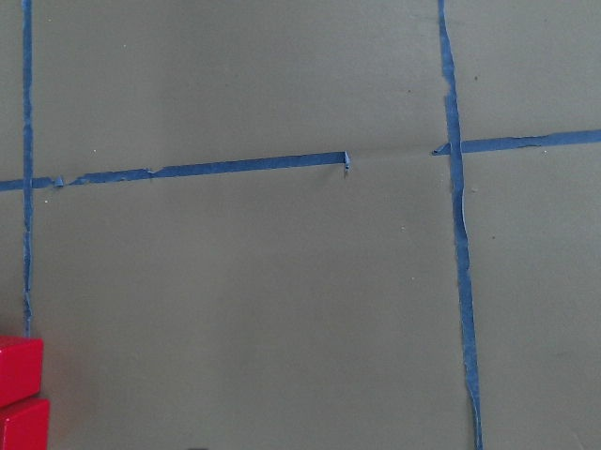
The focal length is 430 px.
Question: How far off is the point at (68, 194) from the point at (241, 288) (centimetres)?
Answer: 19.1 cm.

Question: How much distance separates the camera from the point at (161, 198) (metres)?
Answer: 0.396 m.

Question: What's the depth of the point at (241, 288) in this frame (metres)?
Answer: 0.379 m.

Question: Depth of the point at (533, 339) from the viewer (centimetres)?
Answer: 34.1 cm.

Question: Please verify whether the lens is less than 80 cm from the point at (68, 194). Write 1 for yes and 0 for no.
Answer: 1

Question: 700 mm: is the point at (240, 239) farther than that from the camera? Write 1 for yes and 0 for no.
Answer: 0

